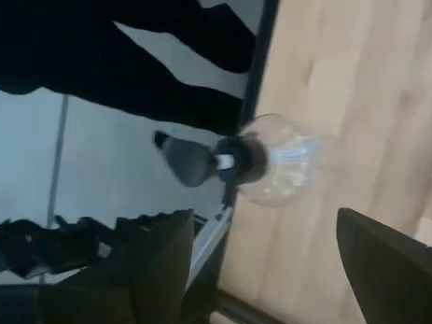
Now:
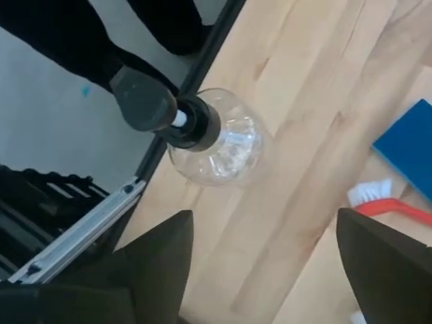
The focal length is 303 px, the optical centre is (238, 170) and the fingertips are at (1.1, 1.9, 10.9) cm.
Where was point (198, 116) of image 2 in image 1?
[241, 155]
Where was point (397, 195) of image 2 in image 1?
out of view
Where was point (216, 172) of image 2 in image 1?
[284, 191]
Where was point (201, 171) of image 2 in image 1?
[266, 195]
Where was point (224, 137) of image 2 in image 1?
[276, 161]
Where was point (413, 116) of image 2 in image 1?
out of view
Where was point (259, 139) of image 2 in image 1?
[315, 149]
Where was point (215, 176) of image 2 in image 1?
[284, 196]
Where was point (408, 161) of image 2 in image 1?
out of view
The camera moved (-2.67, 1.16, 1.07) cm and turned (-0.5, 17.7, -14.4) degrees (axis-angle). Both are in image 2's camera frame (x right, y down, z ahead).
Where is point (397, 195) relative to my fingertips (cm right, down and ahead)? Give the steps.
Same point in image 1: out of view, so can't triangulate
Depth ≈ 29.3 cm
Right of the camera = (x - centre x) * depth / focal length = (397 - 238) * 29.3 / 303 = 15.4 cm
Down from the camera = (y - centre y) * depth / focal length = (195 - 170) * 29.3 / 303 = 2.4 cm
Offset = (right, down, depth) - fingertips = (15.4, 2.4, 29.3) - (1.1, 1.9, 10.9) = (14.3, 0.5, 18.4) cm
If I closed now, would that point be between the fingertips? no
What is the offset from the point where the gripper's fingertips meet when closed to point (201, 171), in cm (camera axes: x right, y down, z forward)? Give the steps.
Same point in image 1: (266, 195)
Lens distortion: small
With the camera's turn undone = (266, 195) rotated by (0.5, -17.7, 14.4) degrees = (165, 187)
Shift in x = 165 - 201 = -36 px
Pixels from centre = 165 - 238 = -73 px
Depth = (focal length * move right - pixels from centre * move ahead) / shift = (303 * (-2.67) - (-73) * 1.07) / (-36) = (-809.01 - (-78.11)) / (-36) = -730.9 / (-36) = 20.3 cm
Right of the camera = (x - centre x) * depth / focal length = (201 - 238) * 20.3 / 303 = -2.5 cm
Down from the camera = (y - centre y) * depth / focal length = (171 - 170) * 20.3 / 303 = 0.1 cm
Offset = (right, down, depth) - fingertips = (-2.5, 0.1, 20.3) - (1.1, 1.9, 10.9) = (-3.6, -1.8, 9.4) cm
If I closed now, would that point be between the fingertips? no
